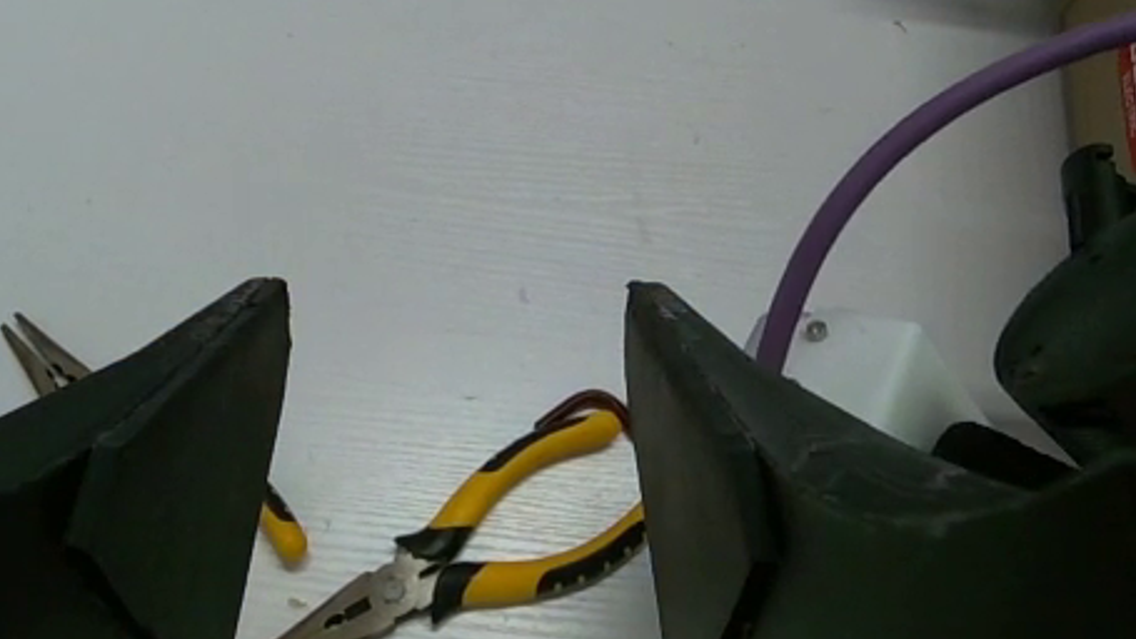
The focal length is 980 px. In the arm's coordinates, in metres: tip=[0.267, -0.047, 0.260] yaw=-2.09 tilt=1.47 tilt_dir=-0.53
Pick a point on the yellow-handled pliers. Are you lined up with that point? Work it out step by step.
Yellow-handled pliers: at (425, 580)
Spot straight below the gripper: (430, 610)
Gap right in the image ≈ -0.002 m
Gap up in the image ≈ 0.010 m
Image right, in the arm's axes = (cos(yaw), sin(yaw)) = (cos(-2.09), sin(-2.09)) = (-0.496, -0.868)
Image up, in the arm's axes = (-sin(yaw), cos(yaw)) = (0.868, -0.496)
Move = gap right × image right + gap up × image up = -0.002 × (-0.496, -0.868) + 0.010 × (0.868, -0.496) = (0.010, -0.003) m
Target = tip + move = (0.267, -0.047) + (0.010, -0.003) = (0.277, -0.050) m
Distance to move = √(0.010² + (-0.003)²) = 0.010 m
Lined up (within 0.02 m)? 0.010 < 0.02, so yes
